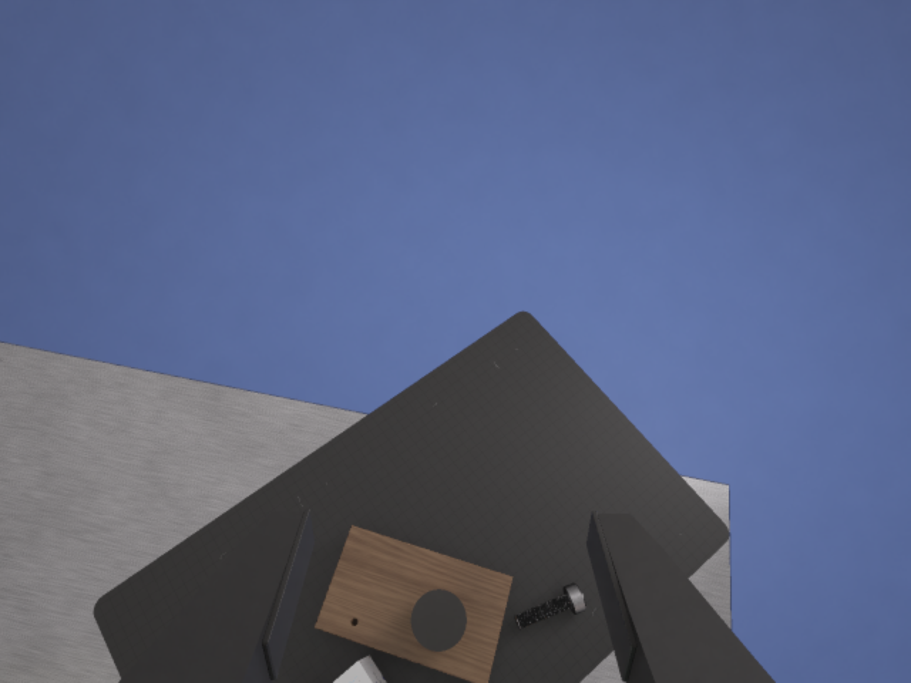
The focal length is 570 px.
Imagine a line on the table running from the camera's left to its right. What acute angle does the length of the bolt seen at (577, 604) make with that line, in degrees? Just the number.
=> 20
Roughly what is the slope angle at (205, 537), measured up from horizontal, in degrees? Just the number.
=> 0
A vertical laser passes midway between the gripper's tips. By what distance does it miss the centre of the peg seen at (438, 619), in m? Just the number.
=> 0.017
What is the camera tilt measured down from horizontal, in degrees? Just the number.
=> 64
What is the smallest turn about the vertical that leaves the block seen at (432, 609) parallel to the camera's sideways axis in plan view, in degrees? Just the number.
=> 17
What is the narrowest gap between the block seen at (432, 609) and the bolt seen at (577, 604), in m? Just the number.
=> 0.009
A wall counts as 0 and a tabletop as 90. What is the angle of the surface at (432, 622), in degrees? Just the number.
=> 90
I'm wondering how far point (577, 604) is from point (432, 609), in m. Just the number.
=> 0.126
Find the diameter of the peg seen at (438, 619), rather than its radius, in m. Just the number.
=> 0.040
